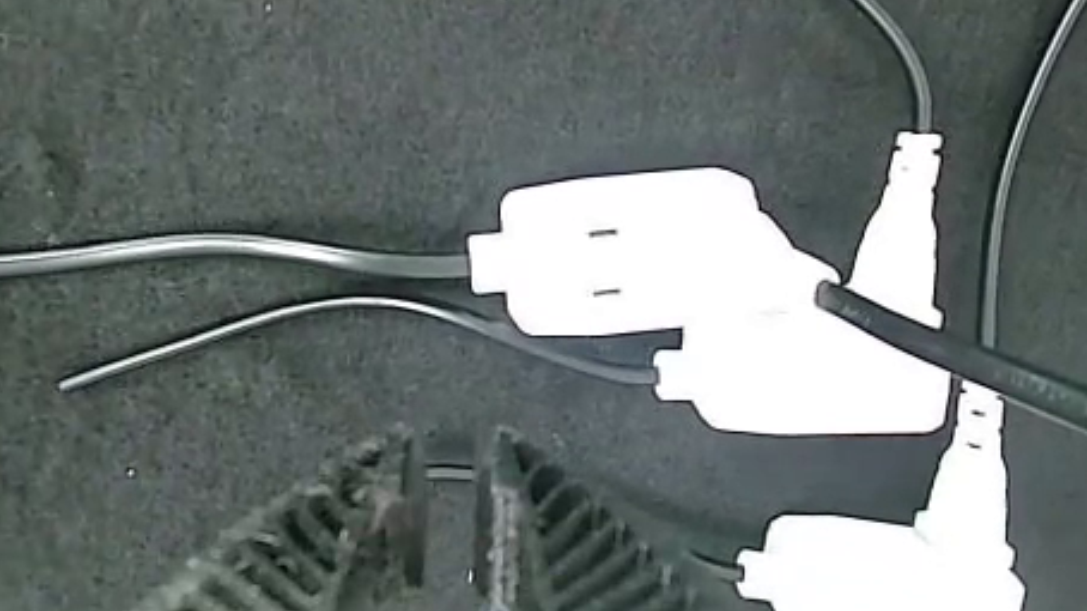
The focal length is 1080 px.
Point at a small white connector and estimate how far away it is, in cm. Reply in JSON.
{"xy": [650, 250], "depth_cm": 21.9}
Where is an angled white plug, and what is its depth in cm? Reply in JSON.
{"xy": [784, 370], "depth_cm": 22.7}
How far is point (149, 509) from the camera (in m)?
0.249
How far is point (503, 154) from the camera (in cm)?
23.5
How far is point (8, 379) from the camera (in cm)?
24.1
